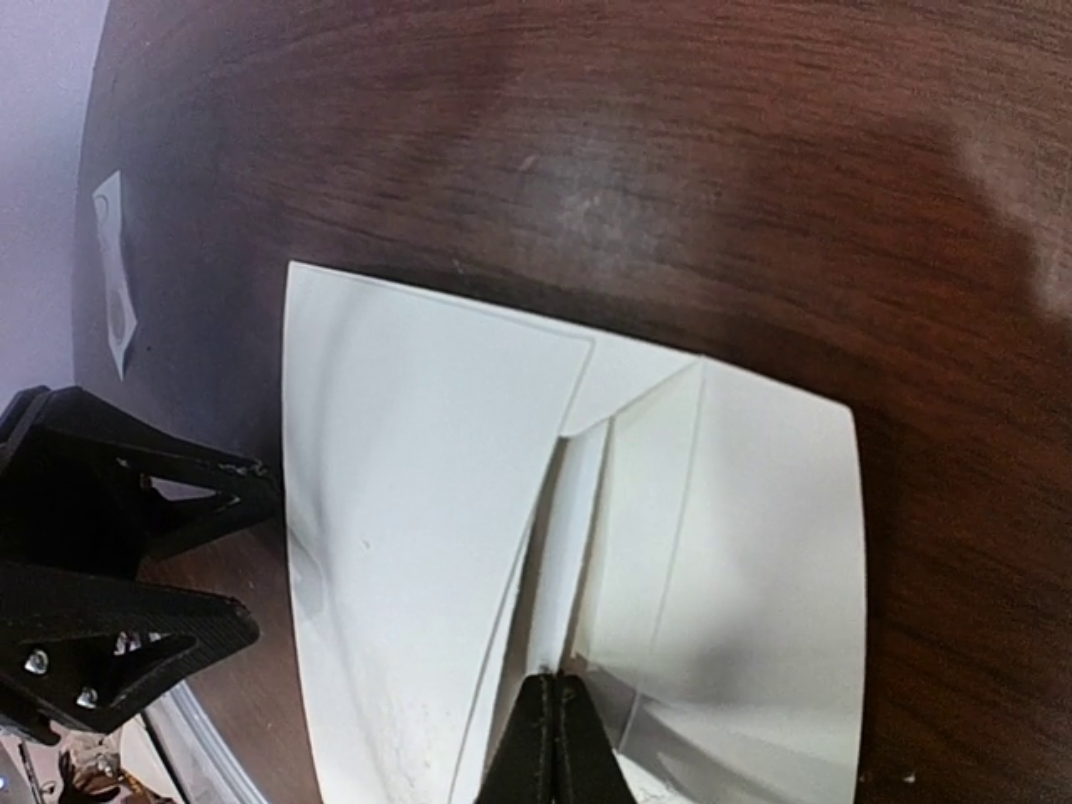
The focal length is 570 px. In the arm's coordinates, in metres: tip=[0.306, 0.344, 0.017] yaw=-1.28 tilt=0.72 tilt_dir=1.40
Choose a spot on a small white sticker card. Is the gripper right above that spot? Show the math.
Small white sticker card: pixel (109, 193)
Where the gripper would land: (563, 694)
Error right in the picture: about -0.344 m
Error up in the picture: about 0.171 m
Picture right, in the arm's axes = (cos(yaw), sin(yaw)) = (cos(-1.28), sin(-1.28)) = (0.287, -0.958)
Picture up, in the arm's axes = (-sin(yaw), cos(yaw)) = (0.958, 0.287)
Move = error right * picture right + error up * picture up = -0.344 * (0.287, -0.958) + 0.171 * (0.958, 0.287) = (0.065, 0.379) m
New position = tip + move = (0.306, 0.344) + (0.065, 0.379) = (0.371, 0.723) m
Distance to move = sqrt(0.065^2 + 0.379^2) = 0.385 m
Lined up (within 0.02 m)? 0.385 >= 0.02, so no
